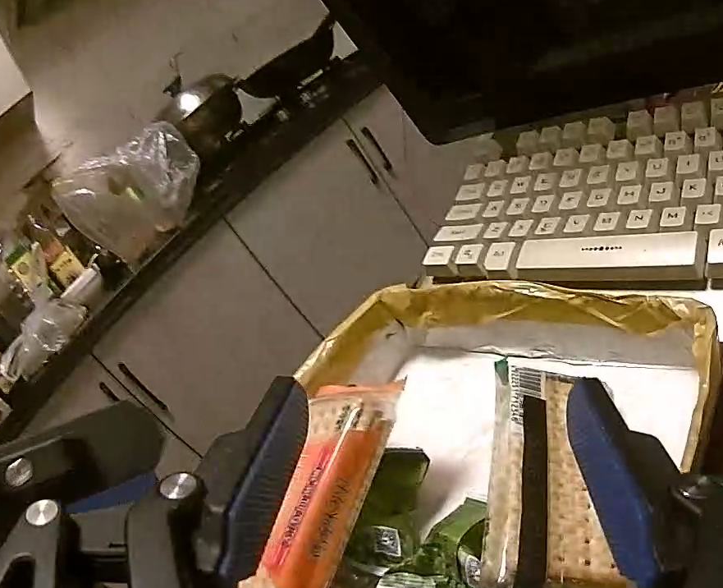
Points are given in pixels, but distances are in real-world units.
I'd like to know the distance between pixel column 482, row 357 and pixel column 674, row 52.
around 21.3 centimeters
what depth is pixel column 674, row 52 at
around 23.0 centimeters
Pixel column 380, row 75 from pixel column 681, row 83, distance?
around 23.4 centimeters
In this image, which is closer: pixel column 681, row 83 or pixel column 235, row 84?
pixel column 681, row 83
